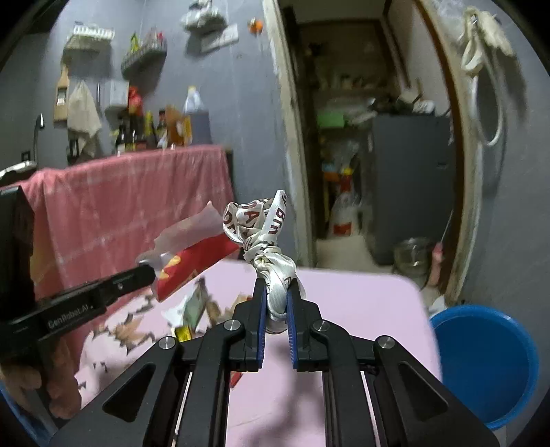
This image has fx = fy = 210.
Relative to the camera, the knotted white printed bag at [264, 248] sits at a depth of 5.4 inches.
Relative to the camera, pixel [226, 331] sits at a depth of 2.9 inches.
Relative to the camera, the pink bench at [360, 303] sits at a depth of 10.1 inches.
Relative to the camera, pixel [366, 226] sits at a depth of 52.9 inches.
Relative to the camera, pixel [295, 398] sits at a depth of 5.7 inches.
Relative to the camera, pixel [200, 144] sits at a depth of 24.4 inches.
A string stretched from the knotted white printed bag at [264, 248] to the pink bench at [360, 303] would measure 7.7 inches.
